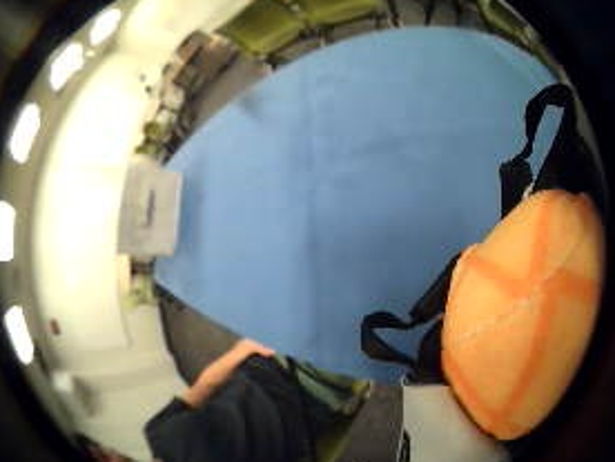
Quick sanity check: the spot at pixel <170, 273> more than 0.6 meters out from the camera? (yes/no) No.
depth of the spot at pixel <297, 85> Approximately 0.212 meters.
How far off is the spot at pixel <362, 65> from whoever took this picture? Approximately 0.164 meters.
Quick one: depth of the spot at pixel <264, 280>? Approximately 0.220 meters.
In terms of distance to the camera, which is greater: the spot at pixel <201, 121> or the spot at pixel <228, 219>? The spot at pixel <201, 121>.
